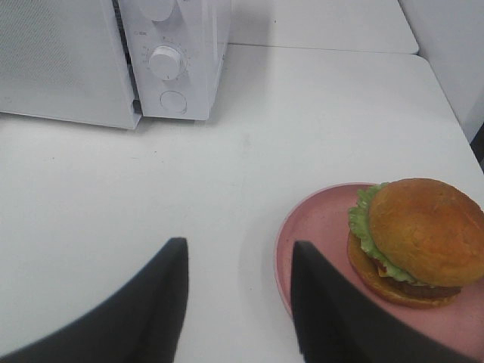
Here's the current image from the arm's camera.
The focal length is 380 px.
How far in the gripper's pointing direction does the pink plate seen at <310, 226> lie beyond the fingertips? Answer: 25.9 centimeters.
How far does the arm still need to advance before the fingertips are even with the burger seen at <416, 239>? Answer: 15.5 centimeters.
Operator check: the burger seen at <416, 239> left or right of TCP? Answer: Right.
